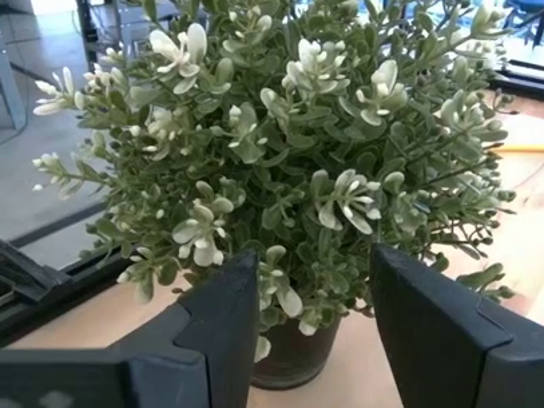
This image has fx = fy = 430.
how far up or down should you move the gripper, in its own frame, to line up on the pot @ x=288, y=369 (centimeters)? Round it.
Go 12 centimeters down.
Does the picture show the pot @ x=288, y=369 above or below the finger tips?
In the picture, the pot @ x=288, y=369 is below the finger tips.
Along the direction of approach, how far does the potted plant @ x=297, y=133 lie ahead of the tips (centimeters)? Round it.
Roughly 4 centimeters ahead of the tips.
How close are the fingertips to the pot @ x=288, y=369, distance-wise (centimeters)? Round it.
15 centimeters in a straight line.
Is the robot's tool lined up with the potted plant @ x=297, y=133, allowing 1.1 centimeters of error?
nope
